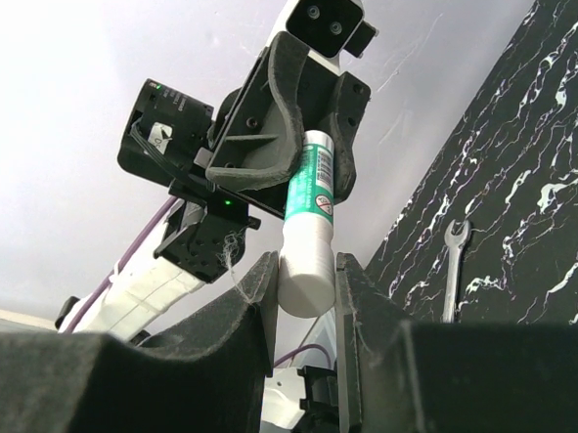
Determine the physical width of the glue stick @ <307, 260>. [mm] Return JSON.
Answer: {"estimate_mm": 18}
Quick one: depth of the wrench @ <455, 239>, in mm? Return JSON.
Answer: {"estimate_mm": 624}
